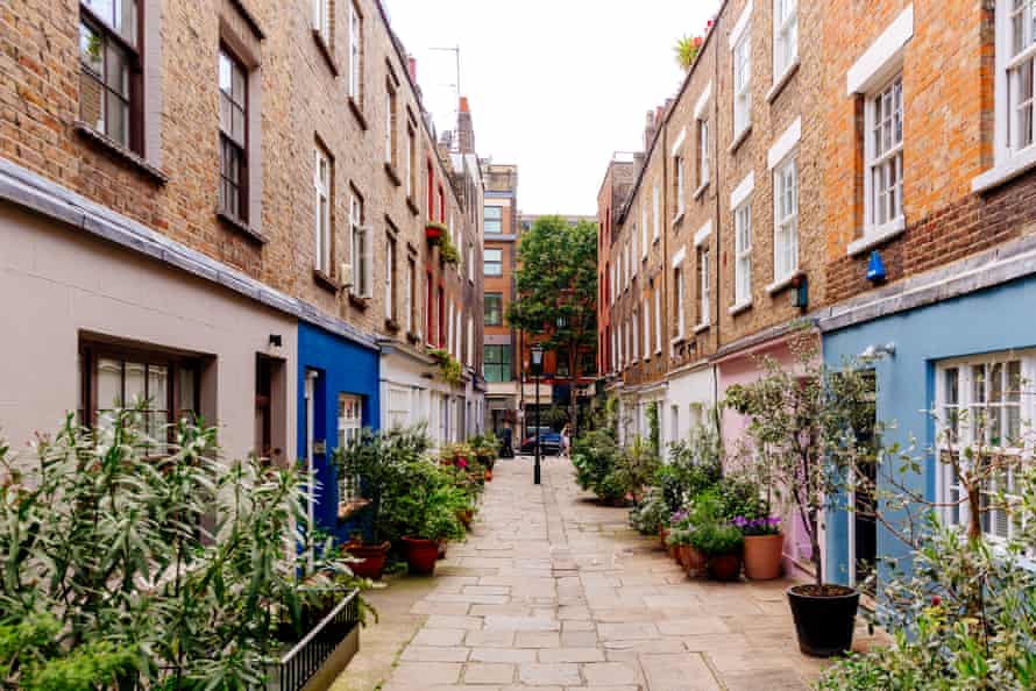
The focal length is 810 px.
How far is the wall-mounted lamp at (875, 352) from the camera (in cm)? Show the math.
Edge pixels: (858, 356), (895, 347)
Physical size ≈ 32.8 cm
Size in pixels = √((895 − 858)² + (356 − 347)²) = 38 px
Depth = focal length × physical size ÷ size in pixels = 810 × 32.8 ÷ 38 = 699.2 cm
